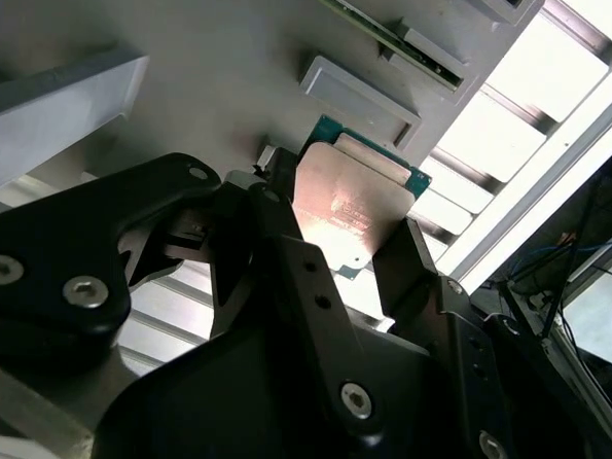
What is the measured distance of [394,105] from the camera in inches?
7.31

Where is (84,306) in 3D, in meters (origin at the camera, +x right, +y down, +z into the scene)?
(-0.034, 0.012, 0.063)

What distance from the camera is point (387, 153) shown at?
0.137 metres

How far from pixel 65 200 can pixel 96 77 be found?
0.096 meters

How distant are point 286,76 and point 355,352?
0.153 meters

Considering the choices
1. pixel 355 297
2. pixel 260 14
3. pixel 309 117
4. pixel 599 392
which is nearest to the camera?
pixel 260 14

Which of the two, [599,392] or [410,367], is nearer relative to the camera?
[410,367]

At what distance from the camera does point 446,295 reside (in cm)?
11.0

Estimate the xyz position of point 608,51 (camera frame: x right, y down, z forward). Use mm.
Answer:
(142, -84, 187)

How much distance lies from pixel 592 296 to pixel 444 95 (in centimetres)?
124.7

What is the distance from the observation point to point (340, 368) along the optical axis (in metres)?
0.066

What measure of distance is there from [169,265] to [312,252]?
1.50 inches

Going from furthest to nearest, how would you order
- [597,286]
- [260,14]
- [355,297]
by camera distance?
[597,286] > [355,297] > [260,14]

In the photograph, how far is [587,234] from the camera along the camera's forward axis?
44.22 inches

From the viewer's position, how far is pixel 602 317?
118.5 cm

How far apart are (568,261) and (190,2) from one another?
1.097 meters

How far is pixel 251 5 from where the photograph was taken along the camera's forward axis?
177 millimetres

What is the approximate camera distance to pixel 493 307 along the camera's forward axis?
3.967 feet

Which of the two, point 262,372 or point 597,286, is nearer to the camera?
point 262,372

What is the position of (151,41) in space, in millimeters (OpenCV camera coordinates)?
(-71, -86, 187)

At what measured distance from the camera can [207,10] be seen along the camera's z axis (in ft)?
0.587

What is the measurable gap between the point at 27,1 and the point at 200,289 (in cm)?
17.6

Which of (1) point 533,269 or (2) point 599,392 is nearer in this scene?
(2) point 599,392
